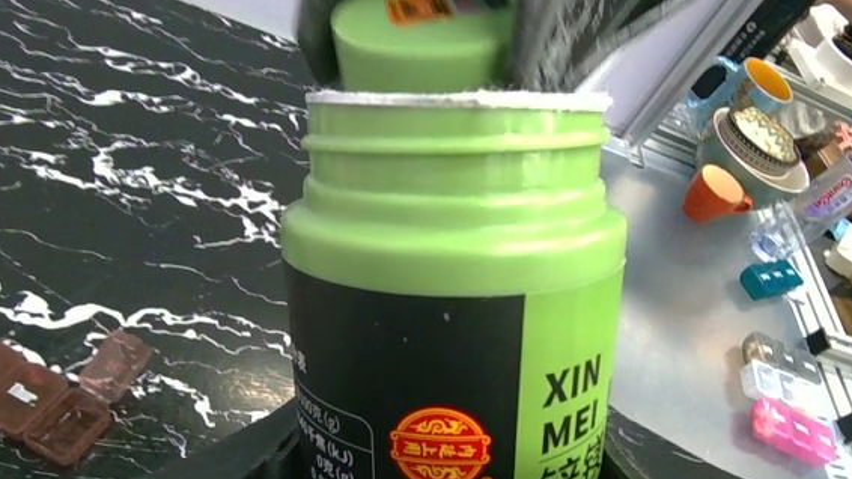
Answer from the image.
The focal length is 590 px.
Q: remaining gripper advance to the round green lid (cm)?
A: 1.3
Q: distance from camera to the green bottle located at [453, 241] (cm)?
A: 6.5
Q: aligned with the round green lid within 4.6 centimeters? (Y/N)
A: N
